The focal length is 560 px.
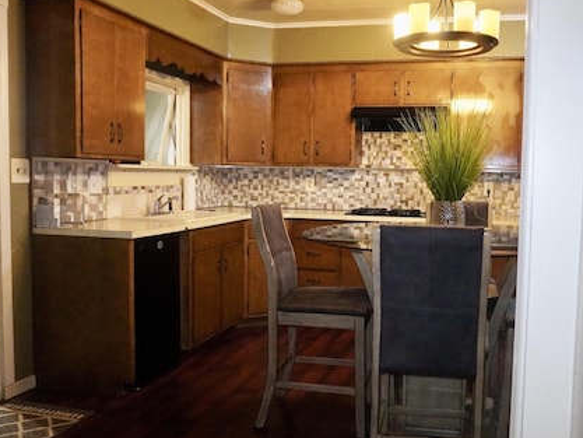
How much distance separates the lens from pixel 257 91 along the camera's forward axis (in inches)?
188

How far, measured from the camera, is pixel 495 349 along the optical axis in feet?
7.77

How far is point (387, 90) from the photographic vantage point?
4.58 metres

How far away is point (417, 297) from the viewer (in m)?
2.03

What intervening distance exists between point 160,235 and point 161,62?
1.27 m

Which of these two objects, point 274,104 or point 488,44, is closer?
point 488,44

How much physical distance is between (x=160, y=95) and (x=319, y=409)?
274 cm

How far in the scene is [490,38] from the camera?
2.76 meters

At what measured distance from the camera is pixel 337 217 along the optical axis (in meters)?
4.37

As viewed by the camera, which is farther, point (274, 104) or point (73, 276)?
point (274, 104)

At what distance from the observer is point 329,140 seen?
4.74 metres

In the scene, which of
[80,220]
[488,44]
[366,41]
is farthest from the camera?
[366,41]

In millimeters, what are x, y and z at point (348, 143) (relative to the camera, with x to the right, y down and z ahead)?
(484, -634, 4697)

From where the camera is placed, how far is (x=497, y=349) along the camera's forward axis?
241 cm

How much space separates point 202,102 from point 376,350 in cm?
314

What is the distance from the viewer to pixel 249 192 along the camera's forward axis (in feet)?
17.2

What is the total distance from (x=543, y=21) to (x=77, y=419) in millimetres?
2757

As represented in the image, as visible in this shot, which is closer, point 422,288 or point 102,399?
point 422,288

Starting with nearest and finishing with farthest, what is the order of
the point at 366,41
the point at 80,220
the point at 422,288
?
the point at 422,288
the point at 80,220
the point at 366,41

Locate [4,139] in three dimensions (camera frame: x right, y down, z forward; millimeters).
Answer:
(-1435, -402, 2963)

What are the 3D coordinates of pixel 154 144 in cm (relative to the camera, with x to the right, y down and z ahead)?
(-105, -57, 443)

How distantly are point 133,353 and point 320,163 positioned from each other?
92.4 inches

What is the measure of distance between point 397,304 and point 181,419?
4.34 ft
